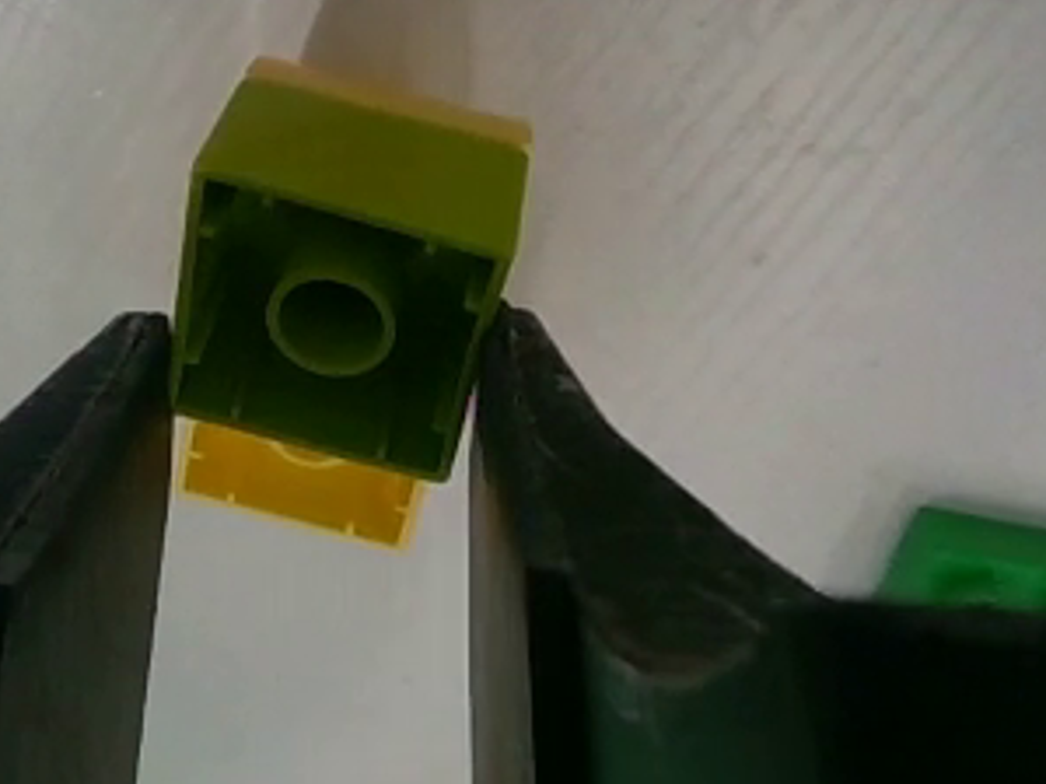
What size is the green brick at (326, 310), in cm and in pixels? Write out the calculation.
Actual span ≈ 3.9 cm
Opposite edges: (291, 443), (386, 92)
Span in pixels = √((386 - 291)² + (443 - 92)²) = 364 px
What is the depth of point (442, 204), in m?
0.133
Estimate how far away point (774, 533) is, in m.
0.207
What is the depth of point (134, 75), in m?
0.177
